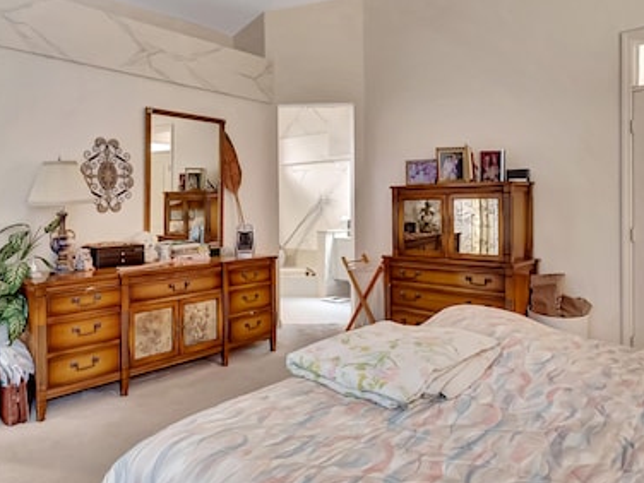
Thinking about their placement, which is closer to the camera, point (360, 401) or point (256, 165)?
point (360, 401)

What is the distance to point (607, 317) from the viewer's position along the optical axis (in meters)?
3.95

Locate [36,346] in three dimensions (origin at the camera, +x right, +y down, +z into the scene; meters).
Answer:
(-1.61, 0.59, 2.76)

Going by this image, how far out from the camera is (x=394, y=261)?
14.0 feet

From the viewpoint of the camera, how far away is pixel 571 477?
4.02ft

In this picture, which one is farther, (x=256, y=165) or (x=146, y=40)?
(x=256, y=165)

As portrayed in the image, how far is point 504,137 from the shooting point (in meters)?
4.23

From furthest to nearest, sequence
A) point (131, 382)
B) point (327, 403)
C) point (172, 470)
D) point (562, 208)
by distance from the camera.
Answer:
point (562, 208) > point (131, 382) > point (327, 403) > point (172, 470)

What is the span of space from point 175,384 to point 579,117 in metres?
3.40

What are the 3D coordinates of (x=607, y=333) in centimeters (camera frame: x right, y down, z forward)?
(195, 63, 396)

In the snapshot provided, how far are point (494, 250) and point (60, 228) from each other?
2977 mm

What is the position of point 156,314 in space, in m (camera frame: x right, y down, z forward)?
(-1.11, 0.49, 3.38)

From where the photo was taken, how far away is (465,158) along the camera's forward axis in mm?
4188

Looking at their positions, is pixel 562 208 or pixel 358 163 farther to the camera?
pixel 358 163

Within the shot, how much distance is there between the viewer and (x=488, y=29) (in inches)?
167

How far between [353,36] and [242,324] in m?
2.77

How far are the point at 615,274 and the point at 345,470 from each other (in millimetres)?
3366

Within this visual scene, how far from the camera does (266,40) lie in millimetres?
4650

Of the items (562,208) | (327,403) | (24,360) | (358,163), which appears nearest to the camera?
(327,403)

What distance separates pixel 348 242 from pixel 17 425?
16.3 feet

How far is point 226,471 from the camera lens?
114 cm

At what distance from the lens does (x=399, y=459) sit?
48.9 inches

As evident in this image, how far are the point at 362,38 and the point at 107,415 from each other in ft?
12.4
